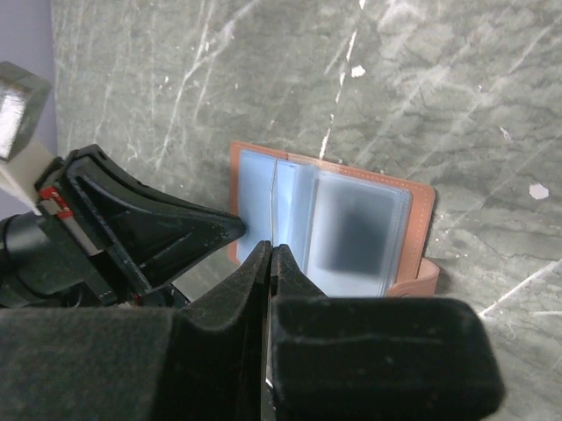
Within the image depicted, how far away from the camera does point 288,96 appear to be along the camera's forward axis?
9.30 inches

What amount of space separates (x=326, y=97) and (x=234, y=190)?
0.11 metres

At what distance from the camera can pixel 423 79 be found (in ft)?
0.58

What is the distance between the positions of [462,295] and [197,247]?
0.18m

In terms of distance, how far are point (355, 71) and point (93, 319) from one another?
0.20 m

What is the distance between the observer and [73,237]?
19.9 centimetres

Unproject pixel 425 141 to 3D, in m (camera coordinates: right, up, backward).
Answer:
(0.073, 0.035, -0.182)

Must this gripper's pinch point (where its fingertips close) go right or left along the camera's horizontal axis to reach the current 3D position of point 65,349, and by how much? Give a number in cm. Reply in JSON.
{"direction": "left", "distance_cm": 1.7}

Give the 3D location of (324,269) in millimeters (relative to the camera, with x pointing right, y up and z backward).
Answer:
(24, -40, -224)

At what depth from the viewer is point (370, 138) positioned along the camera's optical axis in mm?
202

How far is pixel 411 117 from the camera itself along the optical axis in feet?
0.61

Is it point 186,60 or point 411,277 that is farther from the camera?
point 186,60

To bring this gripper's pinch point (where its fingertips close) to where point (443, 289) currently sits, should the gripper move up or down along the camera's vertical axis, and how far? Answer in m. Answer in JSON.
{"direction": "down", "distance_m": 0.028}

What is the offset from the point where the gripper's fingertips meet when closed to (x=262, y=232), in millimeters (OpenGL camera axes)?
(-16, -2, -107)

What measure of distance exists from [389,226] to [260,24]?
0.548 ft

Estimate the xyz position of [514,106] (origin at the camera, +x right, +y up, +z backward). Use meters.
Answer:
(0.102, 0.046, -0.154)

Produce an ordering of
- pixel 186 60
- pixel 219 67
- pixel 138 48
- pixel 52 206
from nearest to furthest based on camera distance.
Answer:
1. pixel 52 206
2. pixel 219 67
3. pixel 186 60
4. pixel 138 48

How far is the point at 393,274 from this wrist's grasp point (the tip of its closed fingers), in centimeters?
8.1

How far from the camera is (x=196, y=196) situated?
32.5 cm

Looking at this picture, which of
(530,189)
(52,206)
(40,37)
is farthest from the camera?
(40,37)

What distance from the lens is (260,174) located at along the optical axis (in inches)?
9.72

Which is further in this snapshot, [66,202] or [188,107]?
[188,107]

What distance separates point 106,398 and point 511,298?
0.618 feet

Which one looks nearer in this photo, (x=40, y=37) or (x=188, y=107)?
(x=188, y=107)

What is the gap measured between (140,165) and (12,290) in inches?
8.10

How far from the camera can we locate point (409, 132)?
0.19 metres

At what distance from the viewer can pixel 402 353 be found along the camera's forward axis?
3.0cm
